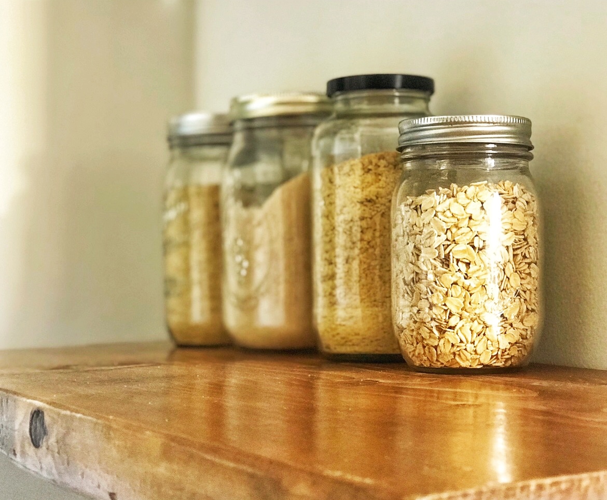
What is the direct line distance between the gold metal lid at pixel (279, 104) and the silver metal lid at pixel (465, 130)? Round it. 18cm
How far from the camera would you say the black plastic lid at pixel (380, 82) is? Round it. 73cm
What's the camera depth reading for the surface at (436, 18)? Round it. 78cm
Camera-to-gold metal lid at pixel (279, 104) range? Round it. 81cm
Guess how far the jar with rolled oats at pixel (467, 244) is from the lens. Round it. 66cm
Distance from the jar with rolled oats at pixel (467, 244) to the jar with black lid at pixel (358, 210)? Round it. 10cm
